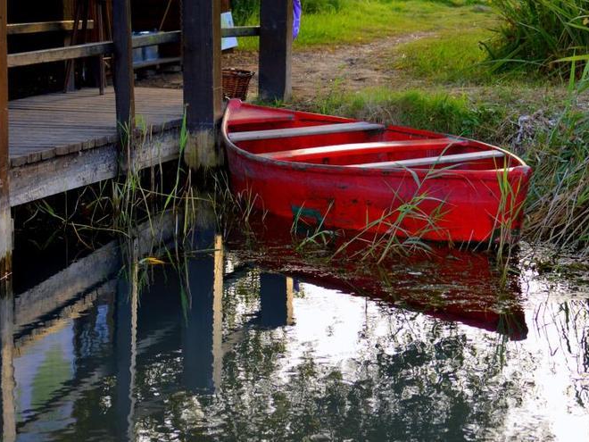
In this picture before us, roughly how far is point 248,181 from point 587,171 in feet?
8.63

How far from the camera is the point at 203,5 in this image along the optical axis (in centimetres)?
909

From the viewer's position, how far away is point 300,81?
1165 centimetres

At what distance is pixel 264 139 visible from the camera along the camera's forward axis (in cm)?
927

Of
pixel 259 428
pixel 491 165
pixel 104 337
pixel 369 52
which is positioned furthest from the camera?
pixel 369 52

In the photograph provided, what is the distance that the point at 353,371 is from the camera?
5647 millimetres

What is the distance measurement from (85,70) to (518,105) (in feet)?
14.4

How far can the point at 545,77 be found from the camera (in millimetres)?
10561

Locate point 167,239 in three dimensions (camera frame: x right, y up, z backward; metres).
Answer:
(-0.93, -0.14, -8.21)

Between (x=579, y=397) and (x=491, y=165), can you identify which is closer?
(x=579, y=397)

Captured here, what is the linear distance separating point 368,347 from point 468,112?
3981 millimetres

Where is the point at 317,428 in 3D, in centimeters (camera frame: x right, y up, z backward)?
(10, -91, -492)

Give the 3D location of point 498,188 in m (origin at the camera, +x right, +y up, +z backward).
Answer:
(1.33, 0.21, -7.34)

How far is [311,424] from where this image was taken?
4953 mm

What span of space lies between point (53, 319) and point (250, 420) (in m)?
2.01

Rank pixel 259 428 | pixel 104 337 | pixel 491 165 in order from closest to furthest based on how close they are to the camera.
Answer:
pixel 259 428 → pixel 104 337 → pixel 491 165

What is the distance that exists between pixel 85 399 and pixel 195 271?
223cm

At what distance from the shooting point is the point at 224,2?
13.9 meters

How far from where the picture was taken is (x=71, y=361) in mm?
5844

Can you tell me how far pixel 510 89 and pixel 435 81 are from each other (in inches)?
48.9

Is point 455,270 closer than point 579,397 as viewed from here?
No

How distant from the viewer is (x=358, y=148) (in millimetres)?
8412

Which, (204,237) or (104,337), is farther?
(204,237)
